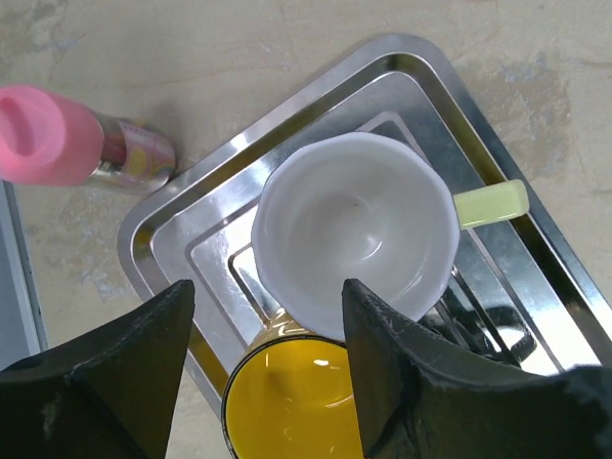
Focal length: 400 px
Operator: If you tore the picture into two strips with a vertical tear separating the pink-capped bottle @ (40,137) from the yellow cup, which strip would the pink-capped bottle @ (40,137) be on, the left or right strip?
Robot: left
Operator: A box must be placed so both the pink-capped bottle @ (40,137) and the yellow cup are to its left in the image. Which one should it sit just beside, the pink-capped bottle @ (40,137) or the yellow cup?
Robot: the yellow cup
Operator: If a background remover erased everything farther away than the nearer of the pink-capped bottle @ (40,137) and the yellow cup, would the pink-capped bottle @ (40,137) survive?
Robot: yes
Operator: If you cropped rows off the bottom of the photo one at a time, which of the yellow cup or the pink-capped bottle @ (40,137) would disappear first?
Robot: the yellow cup
Operator: For which would a laser rangefinder at the camera measure a shorter light flight time: the yellow cup or the pink-capped bottle @ (40,137)?
Robot: the pink-capped bottle
